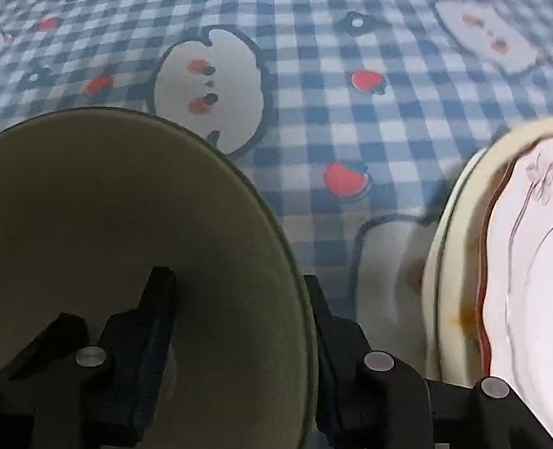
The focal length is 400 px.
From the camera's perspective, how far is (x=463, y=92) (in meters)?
0.230

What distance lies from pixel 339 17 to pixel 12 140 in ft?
0.840

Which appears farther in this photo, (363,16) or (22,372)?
(363,16)

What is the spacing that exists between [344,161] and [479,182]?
0.079 metres

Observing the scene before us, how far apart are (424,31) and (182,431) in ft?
0.964

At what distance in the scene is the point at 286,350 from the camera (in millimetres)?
78

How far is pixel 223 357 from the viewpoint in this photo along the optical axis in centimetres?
10.9

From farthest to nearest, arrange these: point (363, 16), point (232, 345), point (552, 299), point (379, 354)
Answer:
point (363, 16)
point (552, 299)
point (232, 345)
point (379, 354)

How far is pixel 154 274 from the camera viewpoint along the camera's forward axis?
4.37 inches

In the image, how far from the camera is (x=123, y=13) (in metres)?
0.299

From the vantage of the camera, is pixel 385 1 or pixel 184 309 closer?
pixel 184 309

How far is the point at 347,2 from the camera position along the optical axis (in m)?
0.282

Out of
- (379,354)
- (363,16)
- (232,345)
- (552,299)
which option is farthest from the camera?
(363,16)

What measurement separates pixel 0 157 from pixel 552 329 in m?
0.210

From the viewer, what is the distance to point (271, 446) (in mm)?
75

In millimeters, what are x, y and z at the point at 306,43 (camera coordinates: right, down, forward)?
(24, -126, 259)

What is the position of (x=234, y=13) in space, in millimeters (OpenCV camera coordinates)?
(-30, -165, 281)

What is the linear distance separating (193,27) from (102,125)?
22.4 centimetres

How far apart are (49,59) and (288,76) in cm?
20.8

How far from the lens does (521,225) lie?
13.3cm

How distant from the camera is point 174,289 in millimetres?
113

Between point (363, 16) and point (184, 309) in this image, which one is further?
point (363, 16)

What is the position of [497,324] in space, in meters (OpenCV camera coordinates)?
(0.072, 0.034, 0.113)
